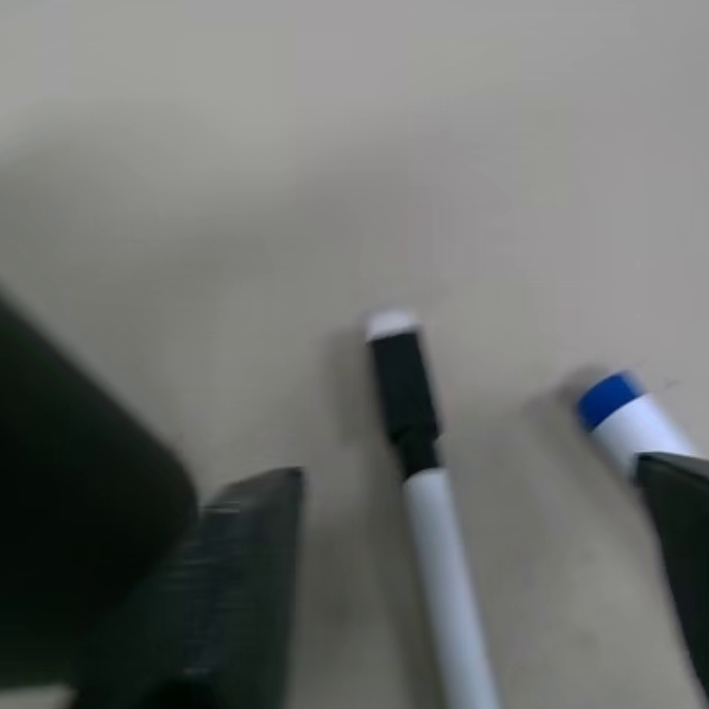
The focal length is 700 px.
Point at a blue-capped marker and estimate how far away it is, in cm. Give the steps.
Location: (625, 421)
Endpoints: (607, 453), (660, 407)
Span in the image = √((660 − 607)² + (453 − 407)²) = 70 px
Real span ≈ 1.5 cm
Distance = focal length × real span ÷ span in the image = 700 × 1.5 ÷ 70 = 15.0 cm
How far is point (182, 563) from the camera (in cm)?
6.9
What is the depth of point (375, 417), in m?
0.16
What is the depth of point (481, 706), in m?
0.12
